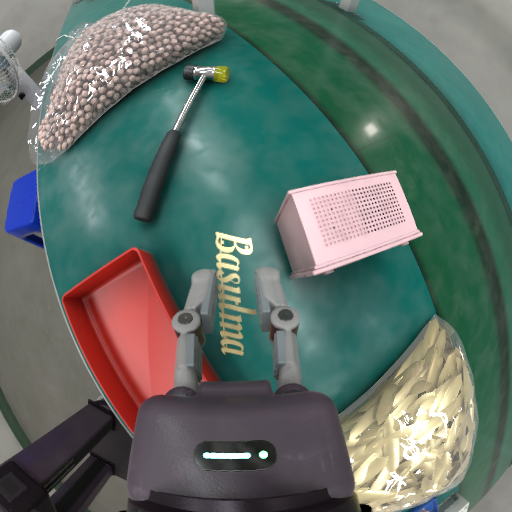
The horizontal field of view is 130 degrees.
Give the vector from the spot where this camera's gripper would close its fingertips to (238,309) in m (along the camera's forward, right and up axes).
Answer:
(0.008, 0.001, -0.012)

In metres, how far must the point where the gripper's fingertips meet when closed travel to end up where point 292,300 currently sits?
0.13

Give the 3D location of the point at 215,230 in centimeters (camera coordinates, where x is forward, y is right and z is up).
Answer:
(24.0, -4.4, 2.8)

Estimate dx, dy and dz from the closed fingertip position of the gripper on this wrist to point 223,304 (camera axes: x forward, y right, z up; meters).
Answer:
(0.008, -0.008, -0.009)

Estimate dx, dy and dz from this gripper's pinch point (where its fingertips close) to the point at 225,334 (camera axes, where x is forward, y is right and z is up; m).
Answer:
(0.006, -0.007, -0.026)

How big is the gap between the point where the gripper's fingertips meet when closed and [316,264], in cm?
6.8

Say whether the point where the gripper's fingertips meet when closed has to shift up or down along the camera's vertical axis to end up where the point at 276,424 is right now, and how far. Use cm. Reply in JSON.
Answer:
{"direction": "down", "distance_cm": 2.2}

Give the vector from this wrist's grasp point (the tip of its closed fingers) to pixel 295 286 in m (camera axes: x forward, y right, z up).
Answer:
(0.118, 0.053, -0.013)

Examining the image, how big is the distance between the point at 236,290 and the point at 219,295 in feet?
0.03

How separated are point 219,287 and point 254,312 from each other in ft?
0.08

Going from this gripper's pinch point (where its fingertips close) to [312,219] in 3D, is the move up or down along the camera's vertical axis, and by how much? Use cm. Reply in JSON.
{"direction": "up", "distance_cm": 4.6}

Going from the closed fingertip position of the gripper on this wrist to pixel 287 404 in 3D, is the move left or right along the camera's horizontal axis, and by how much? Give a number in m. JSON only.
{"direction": "right", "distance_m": 0.019}

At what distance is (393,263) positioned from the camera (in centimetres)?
24.6

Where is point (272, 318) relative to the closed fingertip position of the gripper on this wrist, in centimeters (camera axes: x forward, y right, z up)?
(-2.6, 1.7, -0.7)

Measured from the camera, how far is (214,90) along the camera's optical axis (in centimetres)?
26.8

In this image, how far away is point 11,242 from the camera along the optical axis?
91.9 centimetres

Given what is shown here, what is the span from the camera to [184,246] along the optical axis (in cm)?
23.6

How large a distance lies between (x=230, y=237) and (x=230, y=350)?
2.62 inches

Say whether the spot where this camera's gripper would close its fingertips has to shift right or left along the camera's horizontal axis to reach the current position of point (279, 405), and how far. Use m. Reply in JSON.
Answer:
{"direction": "right", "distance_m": 0.017}

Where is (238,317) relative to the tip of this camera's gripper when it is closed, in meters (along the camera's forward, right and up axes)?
(0.008, 0.001, -0.016)
